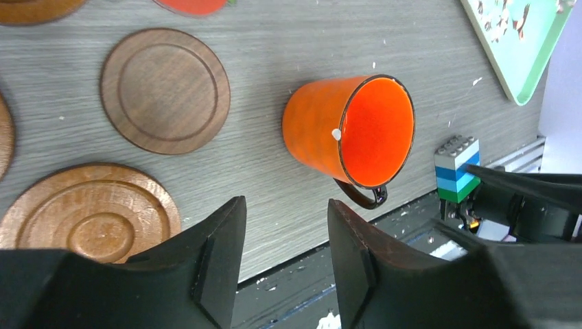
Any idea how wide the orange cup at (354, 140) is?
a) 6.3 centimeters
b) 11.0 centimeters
b) 11.0 centimeters
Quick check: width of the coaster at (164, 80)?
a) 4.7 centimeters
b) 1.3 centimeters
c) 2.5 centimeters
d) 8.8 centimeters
d) 8.8 centimeters
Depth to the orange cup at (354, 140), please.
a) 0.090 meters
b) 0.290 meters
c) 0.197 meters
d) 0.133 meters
b) 0.290 meters
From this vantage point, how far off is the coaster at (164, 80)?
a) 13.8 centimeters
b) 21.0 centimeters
b) 21.0 centimeters
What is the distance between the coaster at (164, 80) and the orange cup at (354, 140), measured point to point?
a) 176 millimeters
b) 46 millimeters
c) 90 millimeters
a) 176 millimeters
